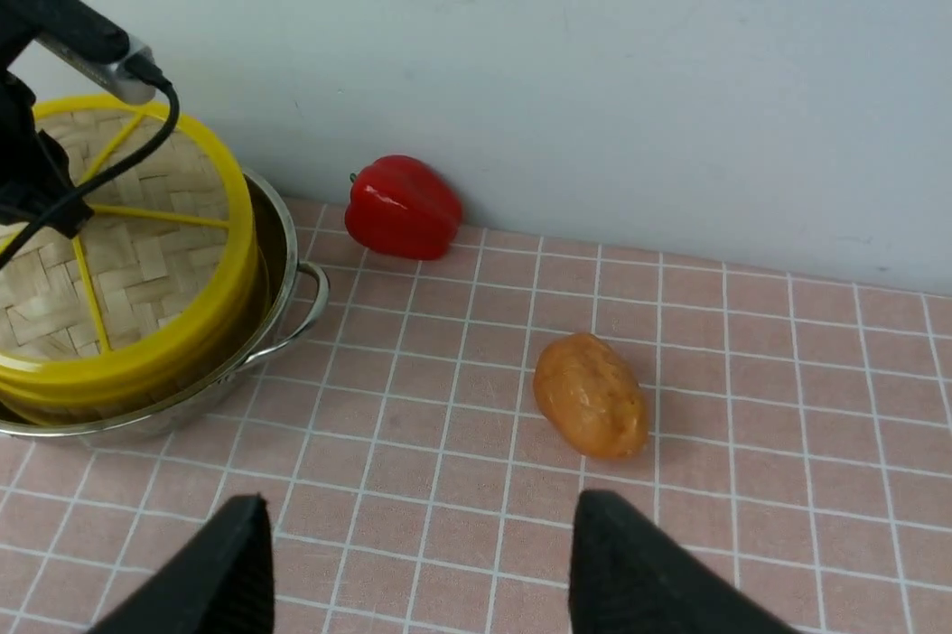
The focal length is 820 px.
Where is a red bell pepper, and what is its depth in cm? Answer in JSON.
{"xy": [402, 209], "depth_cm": 63.9}
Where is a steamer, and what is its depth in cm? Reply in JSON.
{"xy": [95, 392], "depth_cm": 52.9}
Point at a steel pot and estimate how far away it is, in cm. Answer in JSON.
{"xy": [274, 235], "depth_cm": 62.2}
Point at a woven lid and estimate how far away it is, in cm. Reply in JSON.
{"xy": [104, 270], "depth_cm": 55.9}
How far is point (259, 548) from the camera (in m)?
0.11
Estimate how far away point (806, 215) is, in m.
0.62
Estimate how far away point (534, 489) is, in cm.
55.0
